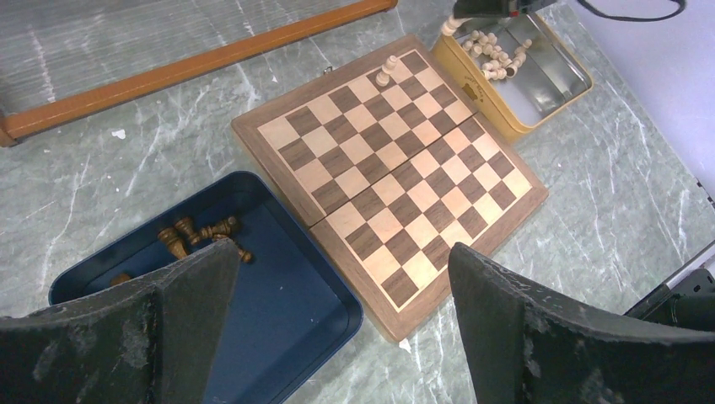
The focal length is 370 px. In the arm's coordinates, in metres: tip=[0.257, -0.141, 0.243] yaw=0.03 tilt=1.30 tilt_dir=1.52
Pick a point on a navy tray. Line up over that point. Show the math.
Navy tray: pixel (293, 319)
Where the gripper would land: (284, 309)
Gap right in the image ≈ 0.010 m
Gap up in the image ≈ -0.009 m
Image right, in the arm's axes = (cos(yaw), sin(yaw)) = (cos(0.03), sin(0.03)) = (1.000, 0.030)
Image up, in the arm's axes = (-sin(yaw), cos(yaw)) = (-0.030, 1.000)
Move = gap right * image right + gap up * image up = 0.010 * (1.000, 0.030) + (-0.009) * (-0.030, 1.000) = (0.010, -0.009) m
Target = tip + move = (0.257, -0.141) + (0.010, -0.009) = (0.267, -0.150) m
Distance to move = sqrt(0.010^2 + (-0.009)^2) = 0.013 m
Lined up already (within 0.02 m)? 0.013 < 0.02, so yes
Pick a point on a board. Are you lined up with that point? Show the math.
Board: pixel (395, 172)
Where the gripper would land: (284, 309)
Gap right in the image ≈ 0.111 m
Gap up in the image ≈ 0.155 m
Image right, in the arm's axes = (cos(yaw), sin(yaw)) = (cos(0.03), sin(0.03)) = (1.000, 0.030)
Image up, in the arm's axes = (-sin(yaw), cos(yaw)) = (-0.030, 1.000)
Move = gap right * image right + gap up * image up = 0.111 * (1.000, 0.030) + 0.155 * (-0.030, 1.000) = (0.106, 0.158) m
Target = tip + move = (0.257, -0.141) + (0.106, 0.158) = (0.363, 0.017) m
Distance to move = sqrt(0.106^2 + 0.158^2) = 0.190 m
Lined up (within 0.02 m)? 0.190 >= 0.02, so no
